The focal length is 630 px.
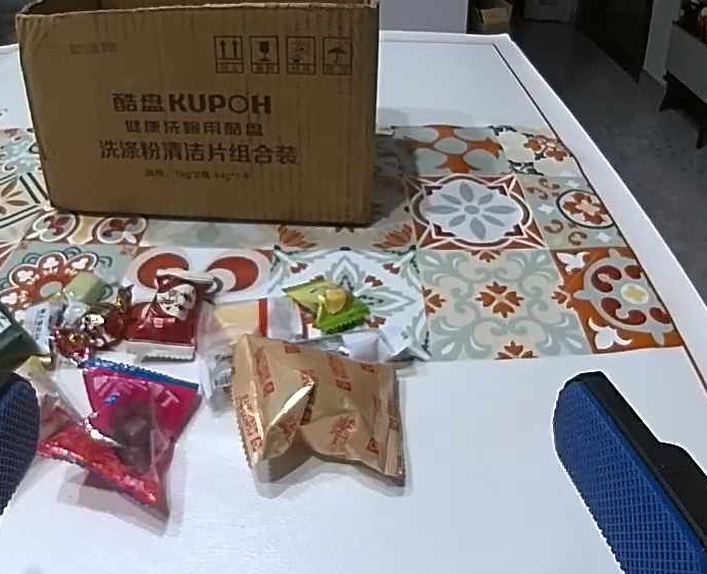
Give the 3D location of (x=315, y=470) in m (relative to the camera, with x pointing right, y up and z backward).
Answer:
(-0.016, -0.084, -0.278)

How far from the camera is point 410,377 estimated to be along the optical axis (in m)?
0.323

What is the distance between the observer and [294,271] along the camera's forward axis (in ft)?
1.273

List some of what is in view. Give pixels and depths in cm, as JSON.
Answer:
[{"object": "magenta pack", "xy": [136, 425], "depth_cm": 26.6}, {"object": "gold pack", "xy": [324, 410], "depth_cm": 26.4}]

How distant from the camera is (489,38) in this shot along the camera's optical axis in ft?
2.541

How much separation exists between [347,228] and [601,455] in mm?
339

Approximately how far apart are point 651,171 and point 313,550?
6.928ft

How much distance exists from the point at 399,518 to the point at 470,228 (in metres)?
0.227

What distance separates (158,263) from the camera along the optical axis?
38.9cm

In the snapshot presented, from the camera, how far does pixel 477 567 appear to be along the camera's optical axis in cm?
24.1

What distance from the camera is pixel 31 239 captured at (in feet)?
1.321

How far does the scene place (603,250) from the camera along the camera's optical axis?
0.409 meters

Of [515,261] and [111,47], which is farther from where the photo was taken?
[515,261]

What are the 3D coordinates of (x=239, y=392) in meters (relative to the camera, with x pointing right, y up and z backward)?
(-0.051, -0.048, -0.279)

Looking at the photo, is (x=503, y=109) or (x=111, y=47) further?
(x=503, y=109)

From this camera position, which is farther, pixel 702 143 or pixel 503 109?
pixel 702 143

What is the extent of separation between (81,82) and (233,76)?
0.102m

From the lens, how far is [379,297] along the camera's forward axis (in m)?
0.371
